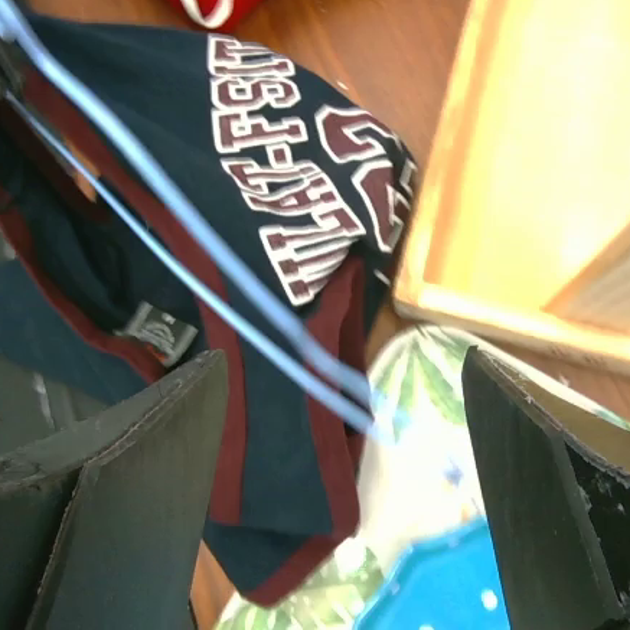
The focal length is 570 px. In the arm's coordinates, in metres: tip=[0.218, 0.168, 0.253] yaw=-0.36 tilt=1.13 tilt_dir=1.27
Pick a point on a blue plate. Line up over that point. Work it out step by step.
Blue plate: pixel (444, 583)
Going straight down, the gripper lands at: (396, 409)
Gap right in the picture: about 0.028 m
Gap up in the picture: about -0.105 m
Picture right, in the arm's axes = (cos(yaw), sin(yaw)) = (cos(-0.36), sin(-0.36)) = (0.936, -0.352)
Picture up, in the arm's axes = (-sin(yaw), cos(yaw)) = (0.352, 0.936)
Move = gap right * picture right + gap up * picture up = 0.028 * (0.936, -0.352) + (-0.105) * (0.352, 0.936) = (-0.011, -0.108) m
New position = tip + move = (0.218, 0.168) + (-0.011, -0.108) = (0.207, 0.060) m
Length of the move = sqrt((-0.011)^2 + (-0.108)^2) = 0.109 m
Lined up to begin with (within 0.02 m)? 0.109 >= 0.02, so no
